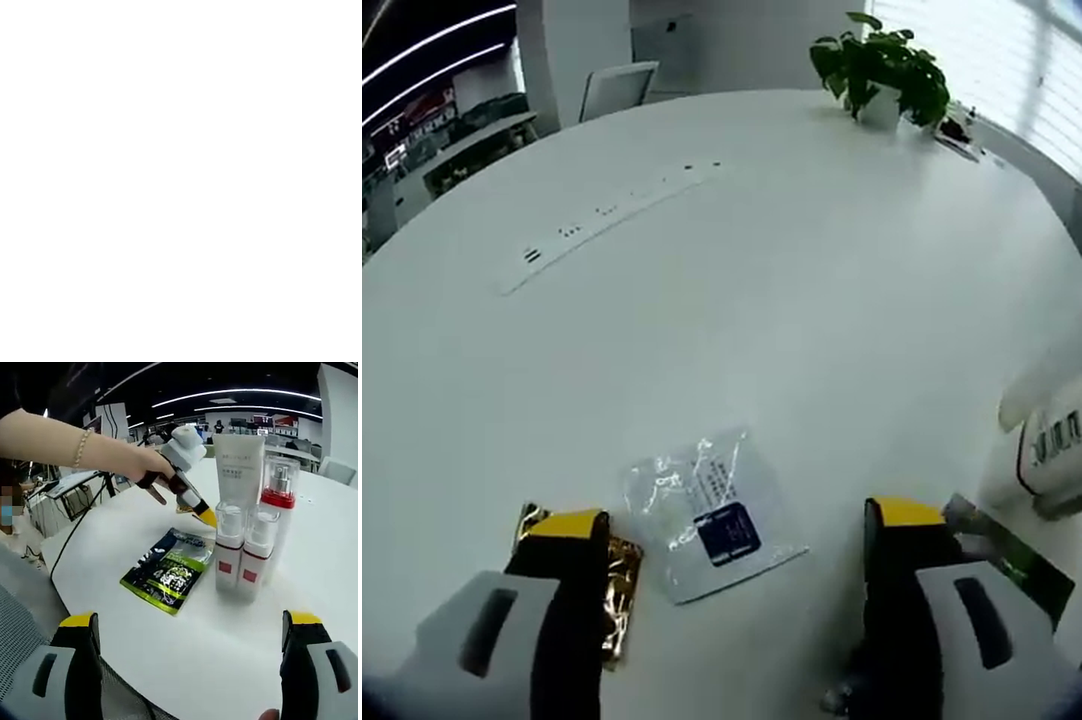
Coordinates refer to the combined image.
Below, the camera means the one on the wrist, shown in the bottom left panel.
Please tell me the depth of point (256, 545) as seen from the camera.
1: 52.2 centimetres
2: 13.6 centimetres
3: 26.6 centimetres
2
depth of point (97, 449)
1: 44.5 centimetres
2: 20.3 centimetres
2
Based on this photo, what's the distance between point (281, 469) and point (282, 429)?
1: 1165.1 centimetres
2: 315.5 centimetres
3: 2238.8 centimetres
4: 606.3 centimetres
4
